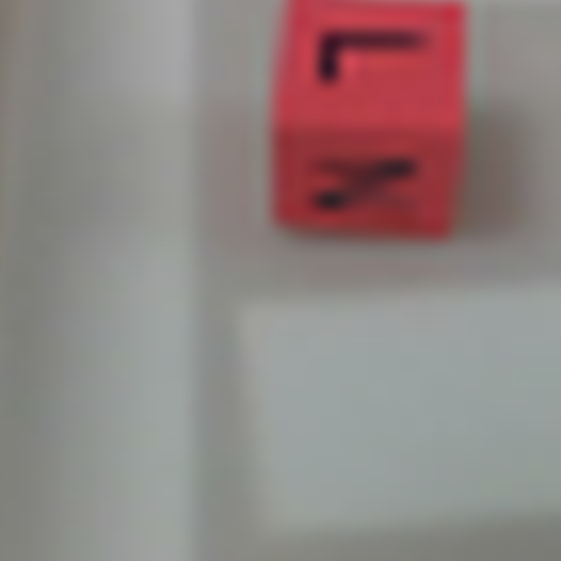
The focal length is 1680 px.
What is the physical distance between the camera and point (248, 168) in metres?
0.337

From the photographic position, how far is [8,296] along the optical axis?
0.322 meters

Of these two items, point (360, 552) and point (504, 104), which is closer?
point (360, 552)

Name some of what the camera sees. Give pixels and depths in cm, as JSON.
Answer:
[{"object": "pink block", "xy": [392, 120], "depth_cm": 29.9}]

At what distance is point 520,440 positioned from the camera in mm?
304

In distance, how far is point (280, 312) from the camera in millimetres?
319

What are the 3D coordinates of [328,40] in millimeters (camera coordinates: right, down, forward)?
(9, -44, 311)

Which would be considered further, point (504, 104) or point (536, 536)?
point (504, 104)

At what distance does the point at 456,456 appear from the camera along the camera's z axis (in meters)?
0.302

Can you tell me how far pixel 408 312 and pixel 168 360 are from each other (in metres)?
0.046

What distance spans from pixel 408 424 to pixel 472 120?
0.237 ft

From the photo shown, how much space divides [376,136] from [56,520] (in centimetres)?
8.8

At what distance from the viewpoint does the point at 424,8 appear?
1.027ft

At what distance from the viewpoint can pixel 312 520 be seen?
296 mm

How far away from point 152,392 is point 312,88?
63mm

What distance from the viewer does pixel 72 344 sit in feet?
1.037

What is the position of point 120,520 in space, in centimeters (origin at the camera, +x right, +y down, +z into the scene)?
(-2.8, 4.2, 29.6)
